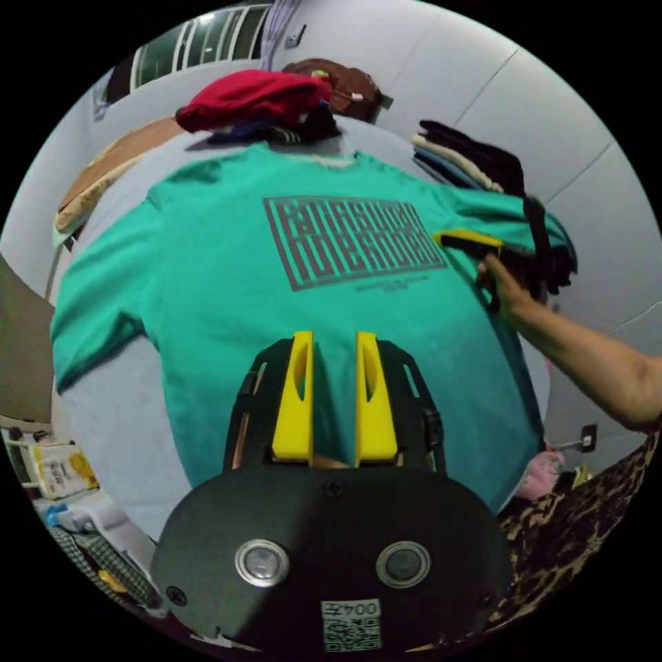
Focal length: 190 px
How far apart are pixel (325, 253) and pixel (390, 226) in real space, point to point? In centimeters, please.
Answer:
14.0 centimeters
What's the as-the-crow-flies distance from pixel (251, 214) to pixel (186, 372)? In centimeters, please.
Answer:
20.7 centimeters
distance camera pixel (410, 215)
In centimeters, please.
Answer:
31.1 centimeters
How far from the camera would you say pixel (186, 372) is? In centimeters, please.
Answer:
15.2 centimeters
So how far away from us is pixel (438, 254) in this picture? In centimeters, please.
Answer:
30.3 centimeters
What's the straight distance from pixel (410, 215) over to pixel (438, 254)? In centimeters, please.
Answer:
9.2 centimeters
How much more distant from the viewpoint is pixel (390, 226) than pixel (325, 253)? In centimeters, please.
Answer:
5.1 centimeters
the depth at pixel (251, 214)? In centimeters, please.
Answer:
21.2 centimeters
